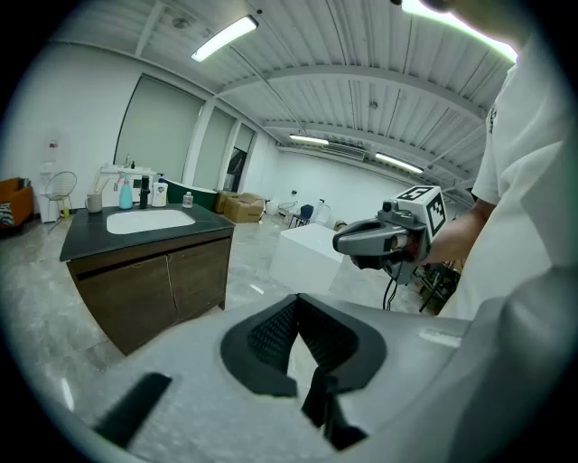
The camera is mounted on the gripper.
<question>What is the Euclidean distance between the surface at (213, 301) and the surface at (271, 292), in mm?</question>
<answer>approximately 659 mm</answer>
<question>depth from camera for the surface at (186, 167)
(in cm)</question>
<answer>approximately 251.5 cm</answer>
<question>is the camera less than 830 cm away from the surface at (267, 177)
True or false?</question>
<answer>true</answer>
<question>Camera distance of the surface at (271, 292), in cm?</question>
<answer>approximately 137.7 cm</answer>
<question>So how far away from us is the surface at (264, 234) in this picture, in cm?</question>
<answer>approximately 295.8 cm</answer>
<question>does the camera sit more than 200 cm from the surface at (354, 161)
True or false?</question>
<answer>true</answer>
